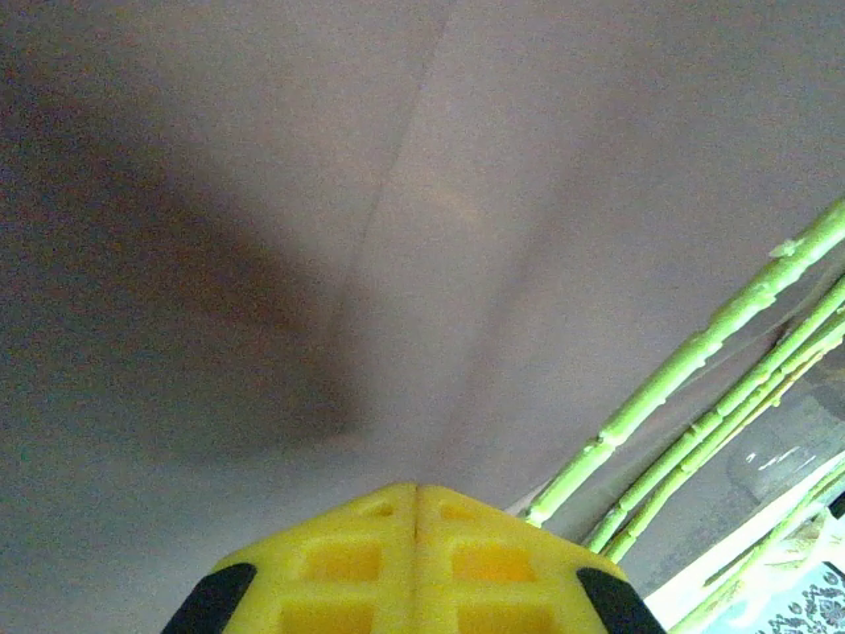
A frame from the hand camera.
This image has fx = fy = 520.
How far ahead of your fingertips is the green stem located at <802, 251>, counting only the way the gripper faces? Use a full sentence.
Measured along the approach axis, the fingertips are short of the green stem located at <802, 251> by 69 millimeters.
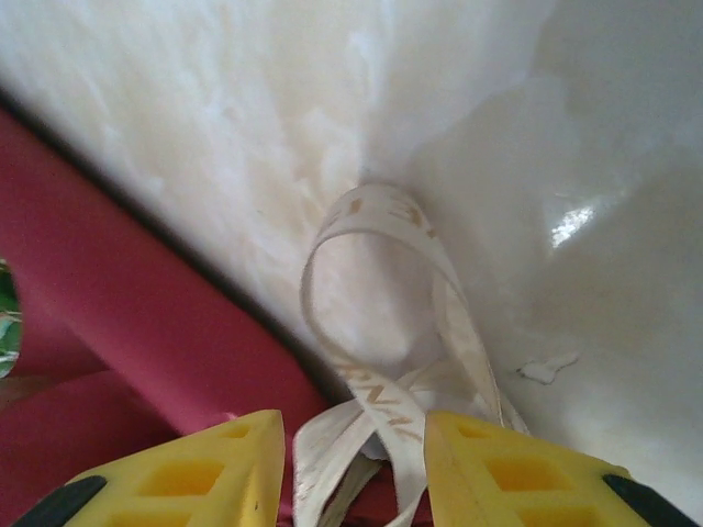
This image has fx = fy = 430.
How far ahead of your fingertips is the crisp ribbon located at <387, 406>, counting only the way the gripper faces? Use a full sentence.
Measured along the approach axis, the fingertips are short of the crisp ribbon located at <387, 406> by 15 millimeters.
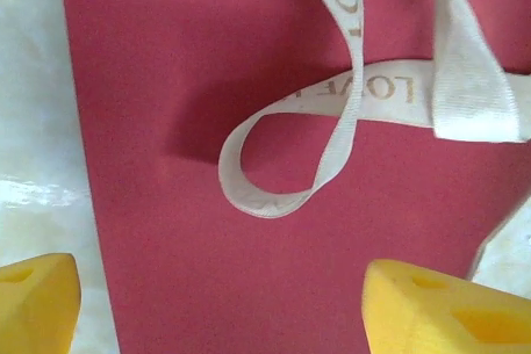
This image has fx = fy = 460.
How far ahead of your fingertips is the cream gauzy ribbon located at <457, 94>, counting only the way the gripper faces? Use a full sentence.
Measured along the approach axis, the fingertips are short of the cream gauzy ribbon located at <457, 94> by 70 millimeters.
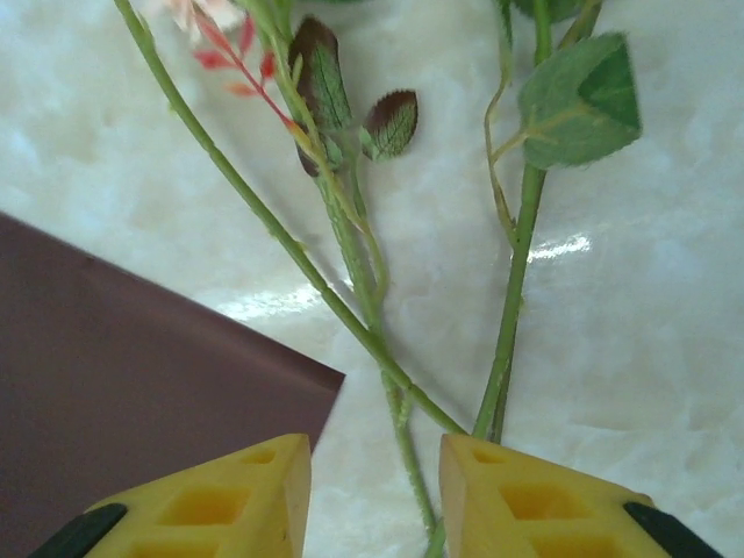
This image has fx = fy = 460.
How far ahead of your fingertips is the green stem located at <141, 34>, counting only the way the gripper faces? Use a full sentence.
Measured along the approach axis, the fingertips are short of the green stem located at <141, 34> by 139 millimeters.
